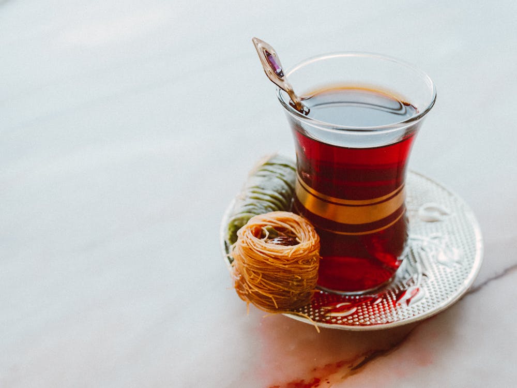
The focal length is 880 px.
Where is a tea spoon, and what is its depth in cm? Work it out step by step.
Location: (277, 72)
Edge pixels: (254, 38), (305, 114)
Size in the image = √((305 - 254)² + (114 - 38)²) = 92 px
Physical size ≈ 3.6 cm
Distance = focal length · physical size / size in the image = 880 · 3.6 / 92 = 34.4 cm
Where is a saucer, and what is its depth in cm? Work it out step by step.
Location: (419, 270)
Edge pixels: (299, 320), (479, 227)
Size in the image = √((479 - 299)² + (320 - 227)²) = 203 px
Physical size ≈ 8.6 cm
Distance = focal length · physical size / size in the image = 880 · 8.6 / 203 = 37.3 cm
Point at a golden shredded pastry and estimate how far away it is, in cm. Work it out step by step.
Location: (275, 262)
Edge pixels: (271, 311), (280, 211)
Size in the image = √((280 - 271)² + (311 - 211)²) = 100 px
Physical size ≈ 3.9 cm
Distance = focal length · physical size / size in the image = 880 · 3.9 / 100 = 34.3 cm
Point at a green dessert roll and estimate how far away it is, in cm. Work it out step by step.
Location: (263, 192)
Edge pixels: (226, 238), (291, 160)
Size in the image = √((291 - 226)² + (238 - 160)²) = 102 px
Physical size ≈ 4.5 cm
Distance = focal length · physical size / size in the image = 880 · 4.5 / 102 = 38.8 cm
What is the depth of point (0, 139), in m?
0.476
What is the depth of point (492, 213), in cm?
41.7
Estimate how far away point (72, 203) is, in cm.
43.4
